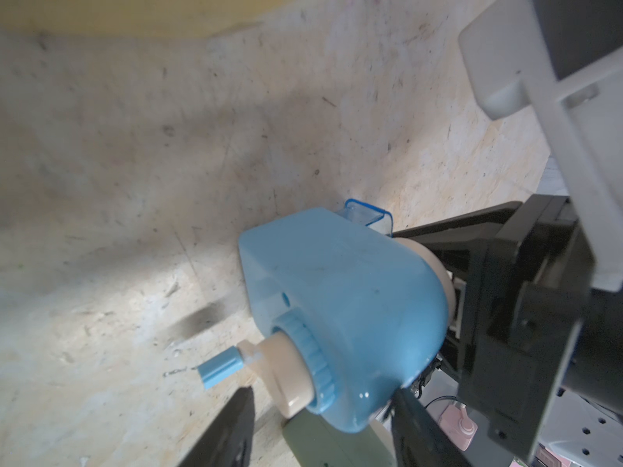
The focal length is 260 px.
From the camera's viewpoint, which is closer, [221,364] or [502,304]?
[502,304]

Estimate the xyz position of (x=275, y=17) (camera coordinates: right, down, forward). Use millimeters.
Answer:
(-13, -74, 98)

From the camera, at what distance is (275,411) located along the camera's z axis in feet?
0.628

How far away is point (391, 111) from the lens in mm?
157

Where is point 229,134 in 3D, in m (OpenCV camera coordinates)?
(-0.032, -0.036, 0.103)

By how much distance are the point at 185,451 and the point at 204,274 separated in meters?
0.109

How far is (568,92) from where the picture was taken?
64 millimetres

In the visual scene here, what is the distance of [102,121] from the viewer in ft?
0.257

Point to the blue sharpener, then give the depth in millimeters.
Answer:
(340, 292), 88 millimeters

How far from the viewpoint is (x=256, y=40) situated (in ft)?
0.318

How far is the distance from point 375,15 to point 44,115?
5.29 inches

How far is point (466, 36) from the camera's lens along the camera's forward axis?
77 mm

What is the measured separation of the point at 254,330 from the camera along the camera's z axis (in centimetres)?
15.0

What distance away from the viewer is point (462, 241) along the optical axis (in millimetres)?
108

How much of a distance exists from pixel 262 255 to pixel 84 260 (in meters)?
0.059

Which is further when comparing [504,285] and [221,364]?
[221,364]

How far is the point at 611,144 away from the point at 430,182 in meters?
0.159

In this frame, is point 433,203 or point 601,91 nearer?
point 601,91
